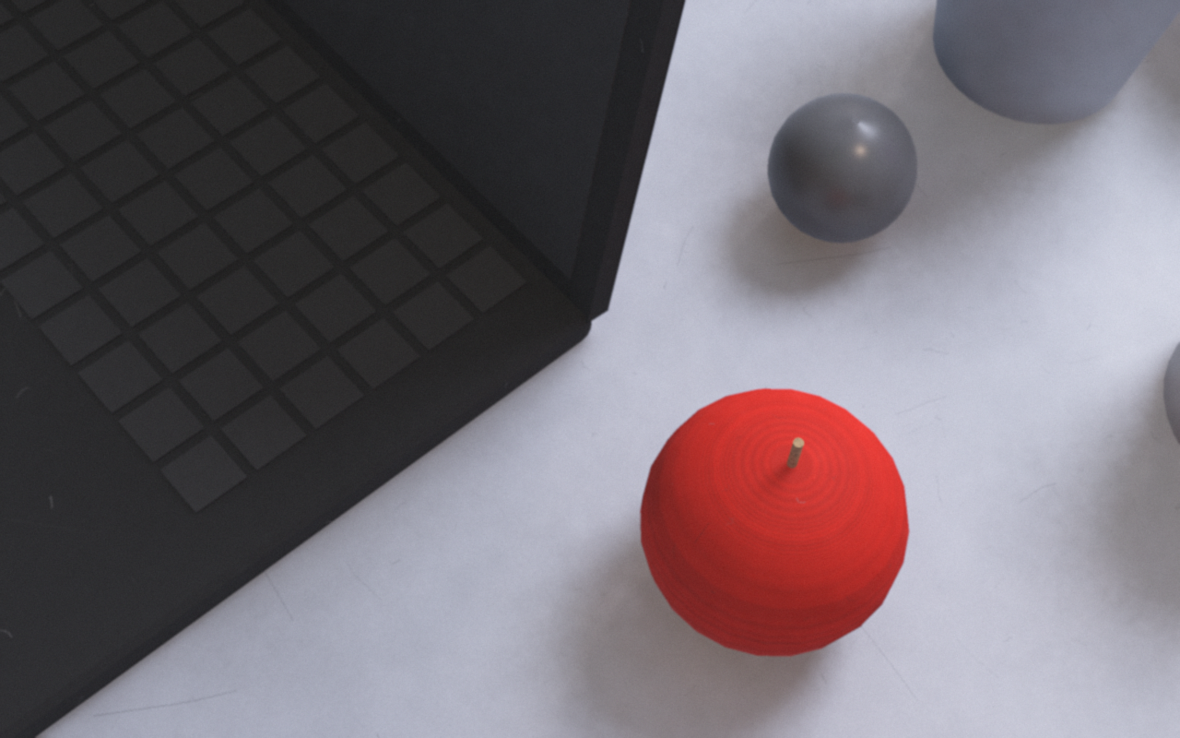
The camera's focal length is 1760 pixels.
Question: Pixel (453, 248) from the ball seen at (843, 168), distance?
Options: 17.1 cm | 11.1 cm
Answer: 11.1 cm

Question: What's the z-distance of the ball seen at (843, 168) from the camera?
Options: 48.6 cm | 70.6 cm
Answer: 48.6 cm

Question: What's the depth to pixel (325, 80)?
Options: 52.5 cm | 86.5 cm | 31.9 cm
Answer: 52.5 cm

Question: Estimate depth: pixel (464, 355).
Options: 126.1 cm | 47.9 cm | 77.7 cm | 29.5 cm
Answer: 47.9 cm

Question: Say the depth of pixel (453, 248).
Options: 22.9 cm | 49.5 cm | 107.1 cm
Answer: 49.5 cm

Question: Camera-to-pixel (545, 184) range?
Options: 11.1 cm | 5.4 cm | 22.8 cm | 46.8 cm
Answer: 46.8 cm

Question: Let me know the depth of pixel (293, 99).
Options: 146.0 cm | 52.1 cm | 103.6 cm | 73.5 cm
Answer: 52.1 cm

